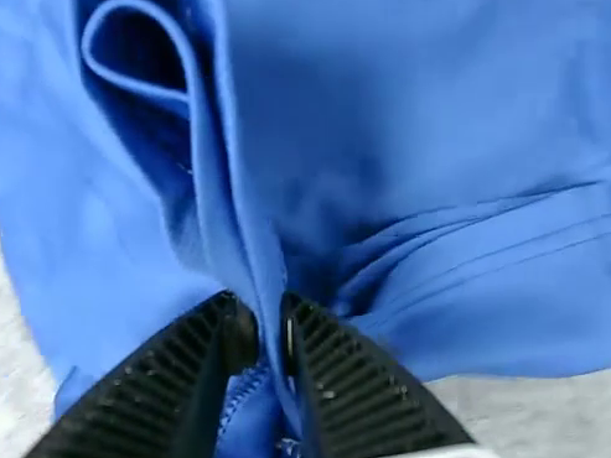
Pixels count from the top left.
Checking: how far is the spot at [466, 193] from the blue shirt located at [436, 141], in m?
0.021 m

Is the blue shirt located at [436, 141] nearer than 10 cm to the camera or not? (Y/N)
N

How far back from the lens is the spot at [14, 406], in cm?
21.1 cm

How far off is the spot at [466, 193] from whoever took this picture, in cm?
19.8 cm

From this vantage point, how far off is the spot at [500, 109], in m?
0.195 m

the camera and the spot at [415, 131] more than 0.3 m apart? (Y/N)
N

